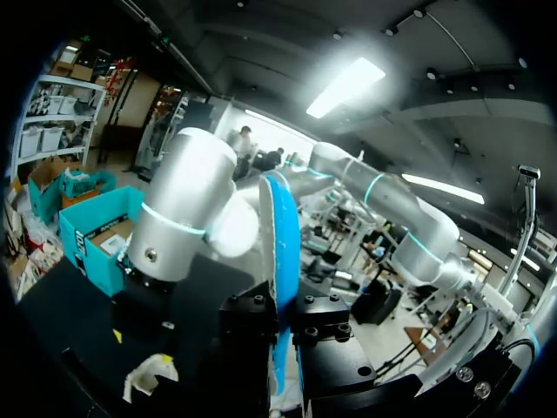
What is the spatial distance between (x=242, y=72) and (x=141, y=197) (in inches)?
160.22

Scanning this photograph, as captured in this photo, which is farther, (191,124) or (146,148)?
(146,148)

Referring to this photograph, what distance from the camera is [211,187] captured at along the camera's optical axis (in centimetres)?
19.6

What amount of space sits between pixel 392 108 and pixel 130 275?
3193mm

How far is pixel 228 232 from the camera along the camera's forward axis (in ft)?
0.836

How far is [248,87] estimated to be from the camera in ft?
12.949

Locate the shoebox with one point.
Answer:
[91,235]

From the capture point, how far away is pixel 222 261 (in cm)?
79.3

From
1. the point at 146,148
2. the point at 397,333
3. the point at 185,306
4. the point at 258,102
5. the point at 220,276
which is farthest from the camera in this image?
the point at 258,102

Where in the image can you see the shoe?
[147, 374]

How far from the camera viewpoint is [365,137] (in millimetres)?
3818

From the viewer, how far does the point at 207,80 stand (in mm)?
3214

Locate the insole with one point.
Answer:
(284,226)

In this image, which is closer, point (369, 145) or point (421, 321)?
point (421, 321)

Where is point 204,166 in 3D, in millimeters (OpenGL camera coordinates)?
(-87, 52, -184)

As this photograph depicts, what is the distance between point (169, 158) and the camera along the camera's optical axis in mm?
177

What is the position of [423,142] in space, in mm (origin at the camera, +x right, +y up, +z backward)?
(2534, 1295, -2431)

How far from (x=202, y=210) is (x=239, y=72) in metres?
4.518

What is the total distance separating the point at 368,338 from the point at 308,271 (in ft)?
3.924

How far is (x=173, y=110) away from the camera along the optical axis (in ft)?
9.318
